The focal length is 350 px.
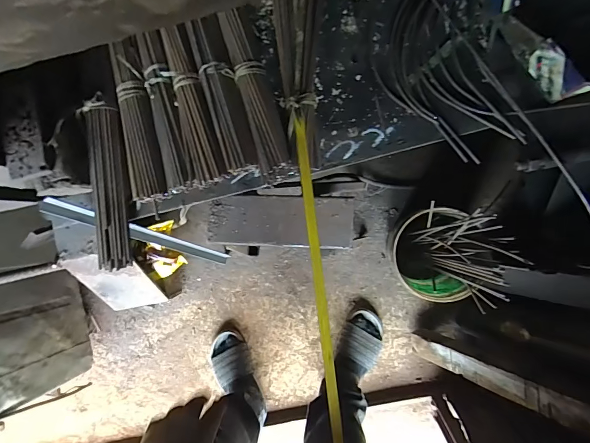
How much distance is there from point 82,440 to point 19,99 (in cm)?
100.0

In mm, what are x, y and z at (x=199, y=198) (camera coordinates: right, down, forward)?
(-155, -36, 567)

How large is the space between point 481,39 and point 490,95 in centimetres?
8.4

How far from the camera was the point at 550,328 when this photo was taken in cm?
69.0

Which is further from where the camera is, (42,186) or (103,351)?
(103,351)

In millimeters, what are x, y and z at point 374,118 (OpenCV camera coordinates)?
(122, -158, 541)

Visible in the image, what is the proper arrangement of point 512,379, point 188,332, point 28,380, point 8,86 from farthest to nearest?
point 188,332 > point 28,380 > point 512,379 > point 8,86

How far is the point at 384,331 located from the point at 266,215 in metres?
0.484

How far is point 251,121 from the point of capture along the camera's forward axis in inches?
21.05

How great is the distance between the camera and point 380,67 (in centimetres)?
53.9

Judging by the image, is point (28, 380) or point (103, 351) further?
point (103, 351)

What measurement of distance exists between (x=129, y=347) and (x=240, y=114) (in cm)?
81.1

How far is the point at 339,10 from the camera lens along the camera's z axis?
21.72 inches

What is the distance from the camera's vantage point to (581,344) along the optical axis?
0.639m

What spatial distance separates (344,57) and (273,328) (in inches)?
27.44

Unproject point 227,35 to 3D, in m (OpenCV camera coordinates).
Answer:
(-0.104, -0.286, 0.541)

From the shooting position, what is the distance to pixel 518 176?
78.0 cm

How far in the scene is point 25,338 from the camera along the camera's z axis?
79.8cm

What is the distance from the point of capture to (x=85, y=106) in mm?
556

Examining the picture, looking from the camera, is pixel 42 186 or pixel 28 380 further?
pixel 28 380

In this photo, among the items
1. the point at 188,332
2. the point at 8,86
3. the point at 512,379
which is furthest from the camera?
the point at 188,332

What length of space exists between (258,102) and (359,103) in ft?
0.510

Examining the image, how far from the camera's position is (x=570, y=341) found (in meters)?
0.658
